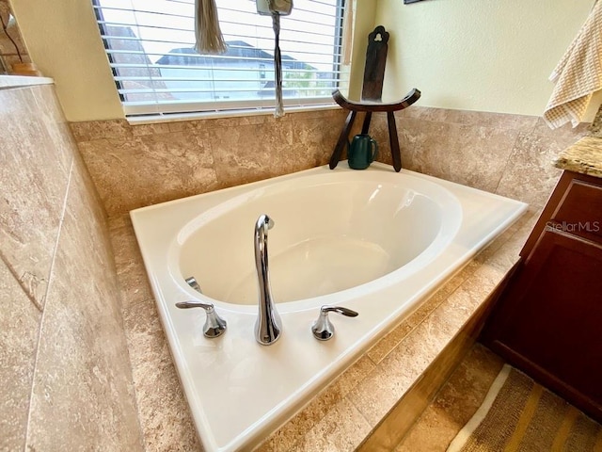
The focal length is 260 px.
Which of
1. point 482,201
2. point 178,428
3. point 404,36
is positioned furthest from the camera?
point 404,36

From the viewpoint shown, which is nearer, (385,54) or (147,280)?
(147,280)

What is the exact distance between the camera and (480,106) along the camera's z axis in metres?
1.20

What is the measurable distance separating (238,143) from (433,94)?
1048mm

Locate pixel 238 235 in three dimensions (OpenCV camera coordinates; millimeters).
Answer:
(-284, 45, 1162)

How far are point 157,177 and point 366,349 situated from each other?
41.0 inches

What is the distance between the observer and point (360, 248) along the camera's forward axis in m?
1.49

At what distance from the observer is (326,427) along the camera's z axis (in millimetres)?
445

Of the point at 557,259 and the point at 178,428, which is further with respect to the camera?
the point at 557,259

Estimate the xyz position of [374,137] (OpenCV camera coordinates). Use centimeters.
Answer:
(49, -58, 168)

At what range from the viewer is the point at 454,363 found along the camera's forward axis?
0.96 m

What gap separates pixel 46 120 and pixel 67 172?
0.10 m

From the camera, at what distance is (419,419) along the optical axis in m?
0.89

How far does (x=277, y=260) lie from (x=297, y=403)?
925mm

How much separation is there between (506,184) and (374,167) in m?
0.66

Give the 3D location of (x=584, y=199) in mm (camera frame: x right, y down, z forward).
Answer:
(784, -74, 707)

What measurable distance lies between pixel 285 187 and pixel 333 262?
1.58 feet

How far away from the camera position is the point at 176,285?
0.67 m

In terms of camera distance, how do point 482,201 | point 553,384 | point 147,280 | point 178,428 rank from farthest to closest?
1. point 482,201
2. point 553,384
3. point 147,280
4. point 178,428

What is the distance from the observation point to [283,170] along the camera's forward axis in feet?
4.80

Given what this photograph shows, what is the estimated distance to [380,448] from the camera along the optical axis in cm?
61

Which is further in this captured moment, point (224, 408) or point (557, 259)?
point (557, 259)

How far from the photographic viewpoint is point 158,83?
1.06 meters
